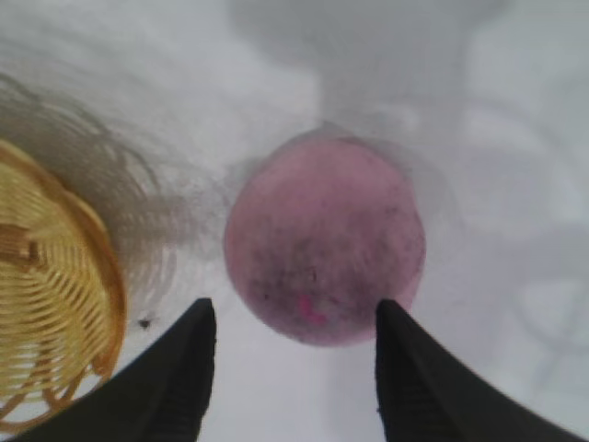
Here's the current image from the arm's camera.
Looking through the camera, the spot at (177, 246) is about 6.9 inches away.
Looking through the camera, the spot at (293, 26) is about 5.7 inches away.
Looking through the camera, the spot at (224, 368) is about 7.5 inches away.
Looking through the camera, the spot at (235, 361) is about 7.4 inches away.
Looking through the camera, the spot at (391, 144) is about 5.9 inches away.
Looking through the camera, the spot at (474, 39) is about 5.5 inches away.
